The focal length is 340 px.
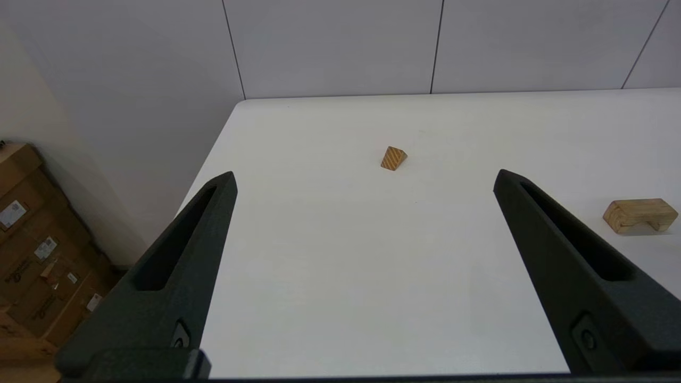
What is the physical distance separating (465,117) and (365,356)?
49.6 cm

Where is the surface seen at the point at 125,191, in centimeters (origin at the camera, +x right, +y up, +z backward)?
(-59.1, 1.4, -91.6)

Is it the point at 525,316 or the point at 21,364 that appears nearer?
the point at 525,316

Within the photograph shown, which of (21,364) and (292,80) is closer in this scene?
(292,80)

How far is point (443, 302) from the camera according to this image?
35.8cm

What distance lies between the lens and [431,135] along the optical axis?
60.5 cm

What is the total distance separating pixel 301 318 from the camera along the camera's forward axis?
349mm

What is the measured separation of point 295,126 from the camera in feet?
2.104

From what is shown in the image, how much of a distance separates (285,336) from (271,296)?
5.0 cm

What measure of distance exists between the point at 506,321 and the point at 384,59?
1.758ft

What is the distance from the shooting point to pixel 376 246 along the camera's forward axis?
1.377ft

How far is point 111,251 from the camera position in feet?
3.920

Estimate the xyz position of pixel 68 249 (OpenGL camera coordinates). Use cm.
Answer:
(-84.7, -16.2, -103.9)

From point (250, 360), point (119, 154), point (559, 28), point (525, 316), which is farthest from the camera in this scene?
point (119, 154)

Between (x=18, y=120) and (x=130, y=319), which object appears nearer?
(x=130, y=319)

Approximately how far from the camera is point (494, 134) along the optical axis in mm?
604

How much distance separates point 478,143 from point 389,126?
0.157 metres

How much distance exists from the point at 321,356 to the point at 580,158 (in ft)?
1.661

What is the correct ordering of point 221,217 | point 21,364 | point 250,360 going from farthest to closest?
point 21,364, point 250,360, point 221,217

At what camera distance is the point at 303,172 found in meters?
0.534

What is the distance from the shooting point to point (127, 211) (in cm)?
97.0

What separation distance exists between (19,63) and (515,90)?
107.7 cm

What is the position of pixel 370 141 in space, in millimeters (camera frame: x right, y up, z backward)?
(43, 96, -597)
